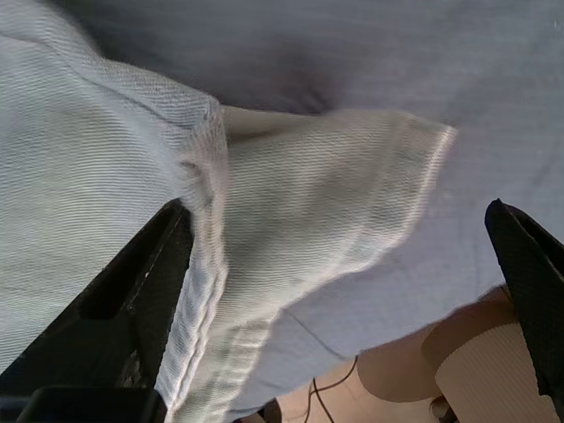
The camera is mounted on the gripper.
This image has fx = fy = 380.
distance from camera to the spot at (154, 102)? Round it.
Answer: The depth is 11cm.
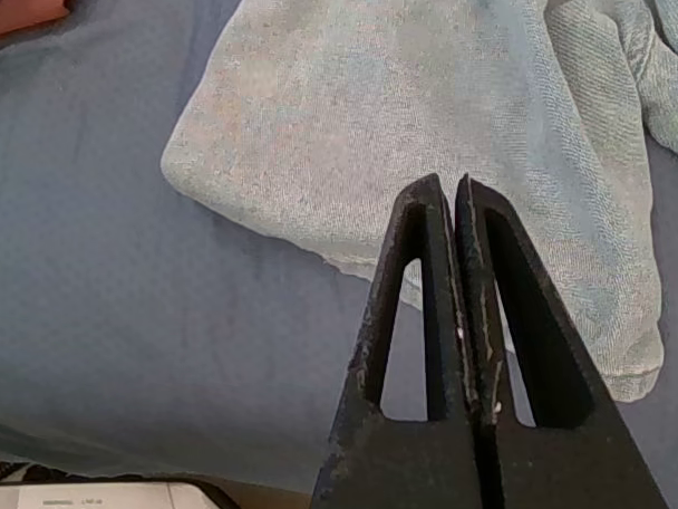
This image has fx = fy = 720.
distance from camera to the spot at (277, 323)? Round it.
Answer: The depth is 40cm.
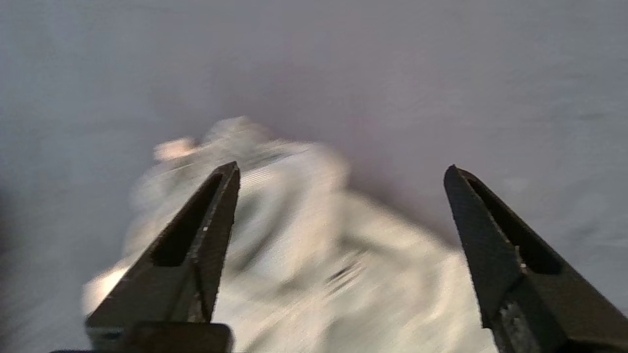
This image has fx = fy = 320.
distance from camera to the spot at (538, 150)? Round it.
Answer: The depth is 31cm.
